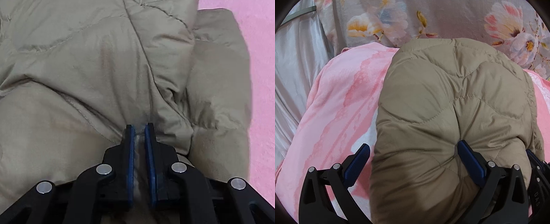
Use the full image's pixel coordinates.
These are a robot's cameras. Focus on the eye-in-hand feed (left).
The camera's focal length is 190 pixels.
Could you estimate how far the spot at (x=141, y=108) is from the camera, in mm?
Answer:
112 mm.
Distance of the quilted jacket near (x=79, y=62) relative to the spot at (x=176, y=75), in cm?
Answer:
That's roughly 5.7 cm.
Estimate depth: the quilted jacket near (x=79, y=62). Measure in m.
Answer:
0.105 m or so.
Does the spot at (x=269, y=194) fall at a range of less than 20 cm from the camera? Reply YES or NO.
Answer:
YES
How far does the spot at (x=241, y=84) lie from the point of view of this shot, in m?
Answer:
Close to 0.122 m.
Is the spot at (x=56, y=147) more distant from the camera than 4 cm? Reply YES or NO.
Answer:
YES
